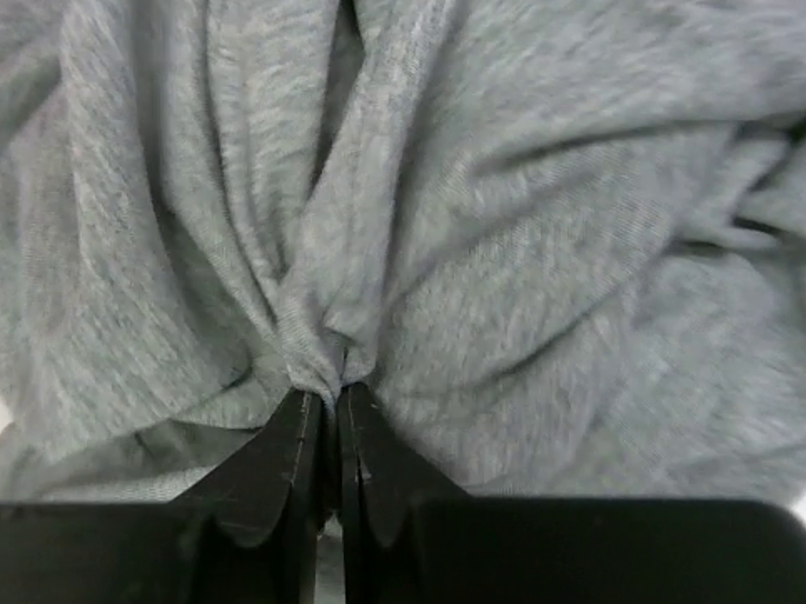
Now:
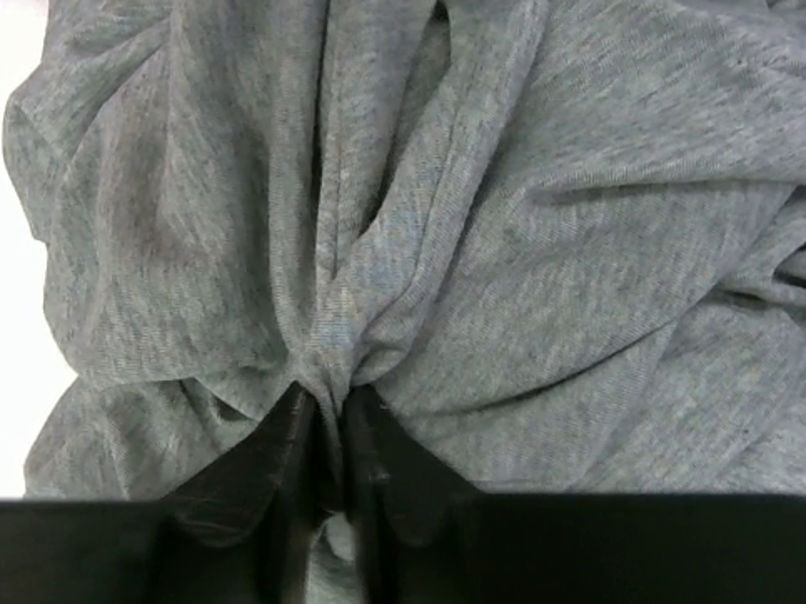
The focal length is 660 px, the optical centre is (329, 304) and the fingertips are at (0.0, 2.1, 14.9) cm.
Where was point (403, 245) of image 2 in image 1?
[331, 239]
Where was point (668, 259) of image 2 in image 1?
[622, 210]
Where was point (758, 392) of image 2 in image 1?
[726, 345]
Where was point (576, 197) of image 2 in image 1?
[520, 161]
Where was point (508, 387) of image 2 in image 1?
[474, 357]
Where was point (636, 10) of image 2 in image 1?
out of view
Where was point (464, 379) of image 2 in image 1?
[430, 352]
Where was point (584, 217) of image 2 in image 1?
[533, 179]
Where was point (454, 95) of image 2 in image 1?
[366, 77]
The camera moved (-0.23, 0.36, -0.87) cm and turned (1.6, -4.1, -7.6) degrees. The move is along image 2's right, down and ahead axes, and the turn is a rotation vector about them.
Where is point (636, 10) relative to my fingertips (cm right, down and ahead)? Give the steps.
Match in image 1: out of view, so can't triangulate
Estimated depth ≈ 13.8 cm
Right of the camera = (x − centre x) × depth / focal length = (636 − 329) × 13.8 / 660 = 6.4 cm
Down from the camera = (y − centre y) × depth / focal length = (10 − 304) × 13.8 / 660 = -6.1 cm
Offset = (right, down, depth) − fingertips = (6.4, -6.1, 13.8) − (0.0, 2.1, 14.9) = (6.4, -8.2, -1.1) cm
Would closing now pinch that exact spot? no
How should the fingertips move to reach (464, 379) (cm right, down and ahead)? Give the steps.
Match in image 1: (430, 352)
Lens distortion: small
Corrected for the turn = (430, 352) rotated by (-1.6, 4.1, 7.6) degrees = (471, 388)
Parallax in y = 388 − 379 = 9 px, too small to triangulate
Estimated depth ≈ 13.9 cm
Right of the camera = (x − centre x) × depth / focal length = (464 − 329) × 13.9 / 660 = 2.8 cm
Down from the camera = (y − centre y) × depth / focal length = (379 − 304) × 13.9 / 660 = 1.6 cm
Offset = (right, down, depth) − fingertips = (2.8, 1.6, 13.9) − (0.0, 2.1, 14.9) = (2.8, -0.5, -1.0) cm
Would closing now pinch that exact spot? maybe
